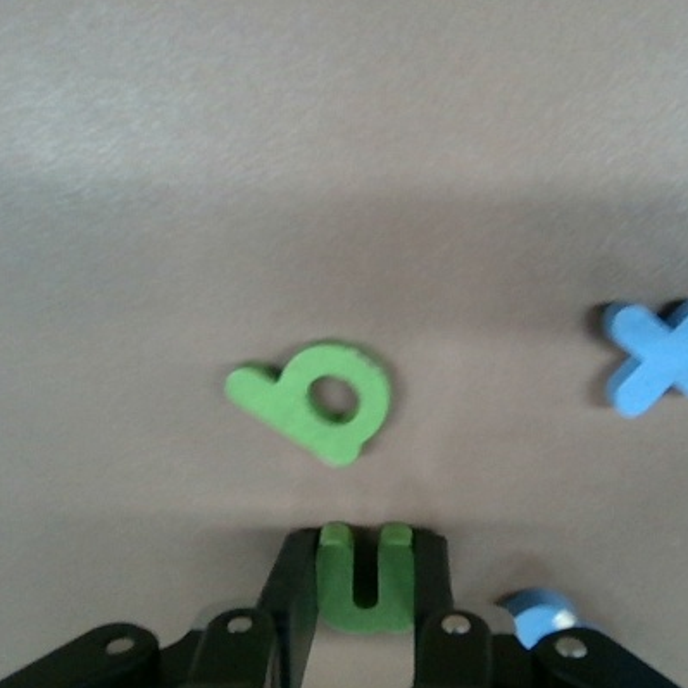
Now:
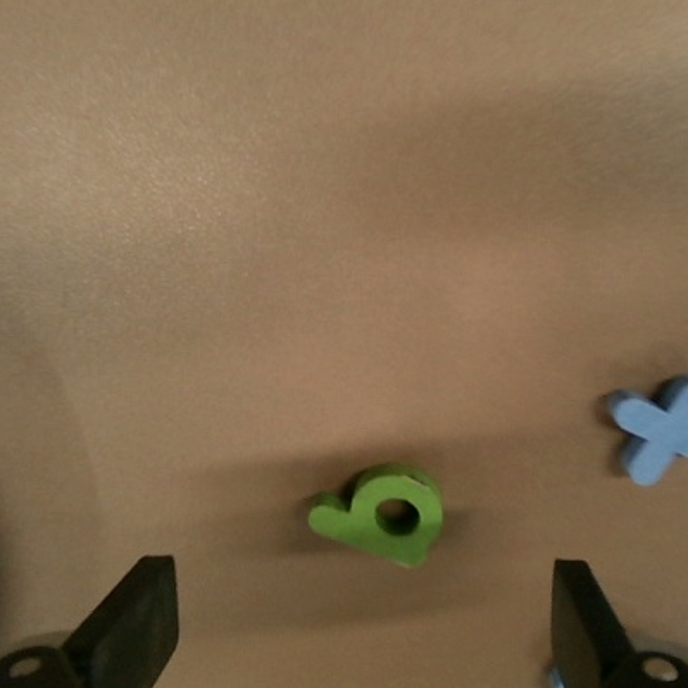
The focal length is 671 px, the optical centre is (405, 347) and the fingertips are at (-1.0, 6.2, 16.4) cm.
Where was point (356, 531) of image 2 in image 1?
[281, 407]
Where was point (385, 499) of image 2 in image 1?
[323, 374]
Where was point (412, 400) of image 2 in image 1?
[378, 273]
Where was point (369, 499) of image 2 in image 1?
[304, 371]
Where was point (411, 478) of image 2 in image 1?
[358, 355]
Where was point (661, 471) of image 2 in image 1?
[650, 403]
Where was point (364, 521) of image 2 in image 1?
[293, 397]
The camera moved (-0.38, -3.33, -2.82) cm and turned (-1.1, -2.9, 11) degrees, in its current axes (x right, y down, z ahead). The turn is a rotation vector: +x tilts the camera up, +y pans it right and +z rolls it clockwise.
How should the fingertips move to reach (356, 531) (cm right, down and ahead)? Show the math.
Same point in image 1: (281, 407)
Lens distortion: small
Corrected for the turn = (281, 407) rotated by (1.1, 2.9, -11) degrees = (328, 413)
Shift in y = 413 - 531 = -118 px
Pixels from centre = 413 - 347 = 66 px
Depth = (focal length × move down - pixels from centre × move ahead) / shift = (671 × (-3.33) - 66 × (-2.82)) / (-118) = (-2234.43 - (-186.12)) / (-118) = -2048.31 / (-118) = 17.4 cm
Right of the camera = (x - centre x) × depth / focal length = (356 - 405) × 17.4 / 671 = -1.3 cm
Down from the camera = (y - centre y) × depth / focal length = (531 - 347) × 17.4 / 671 = 4.8 cm
Offset = (right, down, depth) - fingertips = (-1.3, 4.8, 17.4) - (-1.0, 6.2, 16.4) = (-0.3, -1.4, 1.0) cm
Between the fingers? maybe
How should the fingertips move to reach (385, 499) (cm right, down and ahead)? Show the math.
Same point in image 1: (323, 374)
Lens distortion: small
Corrected for the turn = (323, 374) rotated by (1.1, 2.9, -11) degrees = (363, 373)
Shift in y = 373 - 499 = -126 px
Pixels from centre = 373 - 347 = 26 px
Depth = (focal length × move down - pixels from centre × move ahead) / shift = (671 × (-3.33) - 26 × (-2.82)) / (-126) = (-2234.43 - (-73.32)) / (-126) = -2161.11 / (-126) = 17.2 cm
Right of the camera = (x - centre x) × depth / focal length = (385 - 405) × 17.2 / 671 = -0.5 cm
Down from the camera = (y - centre y) × depth / focal length = (499 - 347) × 17.2 / 671 = 3.9 cm
Offset = (right, down, depth) - fingertips = (-0.5, 3.9, 17.2) - (-1.0, 6.2, 16.4) = (0.5, -2.3, 0.8) cm
Between the fingers? no
